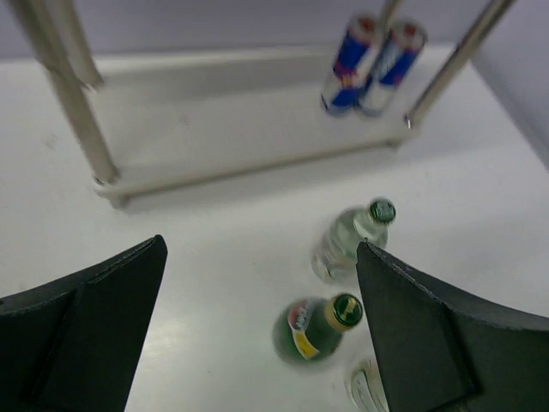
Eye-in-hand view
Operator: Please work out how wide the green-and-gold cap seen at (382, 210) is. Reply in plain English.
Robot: Roughly 2.7 cm.
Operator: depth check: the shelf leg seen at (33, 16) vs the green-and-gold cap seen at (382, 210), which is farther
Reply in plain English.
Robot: It would be the green-and-gold cap.
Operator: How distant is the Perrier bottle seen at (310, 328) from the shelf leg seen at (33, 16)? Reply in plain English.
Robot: ~31.5 cm
